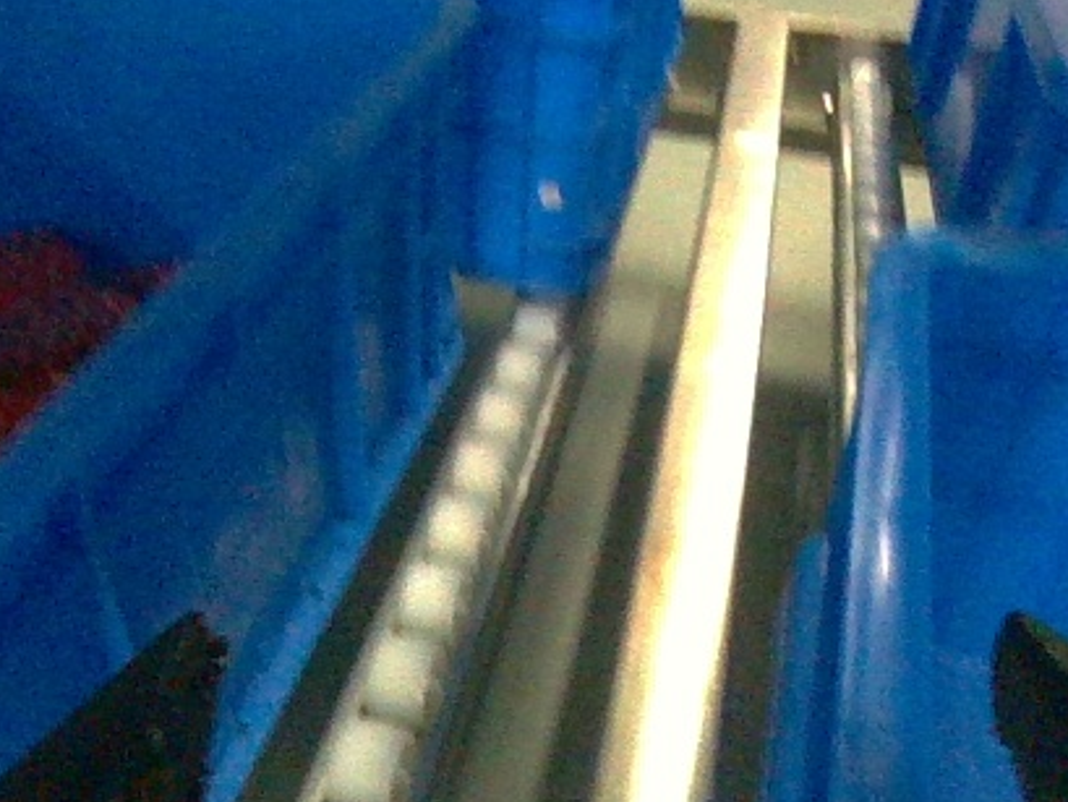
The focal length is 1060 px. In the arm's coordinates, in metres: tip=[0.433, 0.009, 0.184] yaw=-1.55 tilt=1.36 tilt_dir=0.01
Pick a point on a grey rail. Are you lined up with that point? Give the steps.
Grey rail: pixel (703, 502)
Spot straight below the gripper: below the picture
Gap right in the picture ~ 0.073 m
Gap up in the picture ~ 0.233 m
Picture right, in the arm's axes = (cos(yaw), sin(yaw)) = (cos(-1.55), sin(-1.55)) = (0.021, -1.000)
Picture up, in the arm's axes = (-sin(yaw), cos(yaw)) = (1.000, 0.021)
Move = gap right * picture right + gap up * picture up = 0.073 * (0.021, -1.000) + 0.233 * (1.000, 0.021) = (0.235, -0.068) m
Goal = tip + move = (0.433, 0.009) + (0.235, -0.068) = (0.668, -0.059) m
Length of the move = sqrt(0.235**2 + (-0.068)**2) = 0.245 m
Lined up (within 0.02 m)? 0.245 >= 0.02, so no
